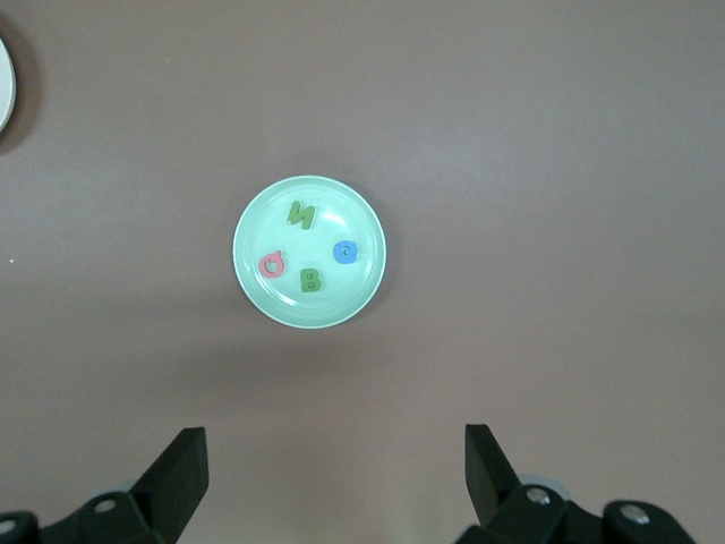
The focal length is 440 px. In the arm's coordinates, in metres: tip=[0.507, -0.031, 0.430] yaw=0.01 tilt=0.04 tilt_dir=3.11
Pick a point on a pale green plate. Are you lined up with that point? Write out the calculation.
Pale green plate: at (308, 249)
Spot straight below the gripper: (365, 282)
Offset right in the image ≈ -0.077 m
Offset up in the image ≈ 0.043 m
Image right, in the arm's axes = (cos(yaw), sin(yaw)) = (cos(0.01), sin(0.01)) = (1.000, 0.010)
Image up, in the arm's axes = (-sin(yaw), cos(yaw)) = (-0.010, 1.000)
Move = offset right · image right + offset up · image up = -0.077 · (1.000, 0.010) + 0.043 · (-0.010, 1.000) = (-0.077, 0.042) m
New position = tip + move = (0.507, -0.031) + (-0.077, 0.042) = (0.430, 0.011) m
Length of the move = √((-0.077)² + 0.042²) = 0.088 m
Lined up (within 0.02 m)? 0.088 ≥ 0.02, so no
